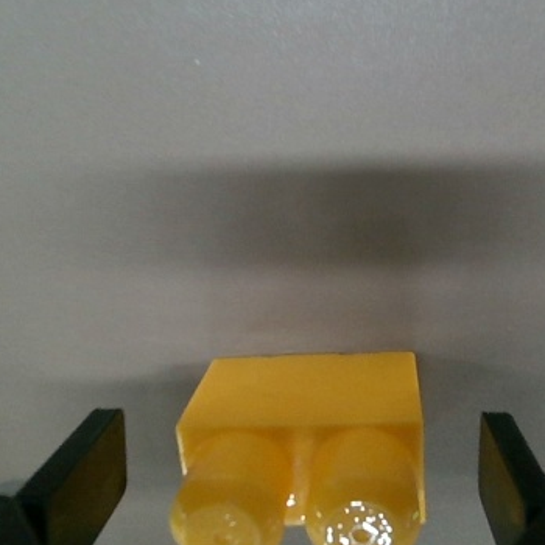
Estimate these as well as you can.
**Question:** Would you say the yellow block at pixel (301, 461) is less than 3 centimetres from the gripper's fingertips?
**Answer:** yes

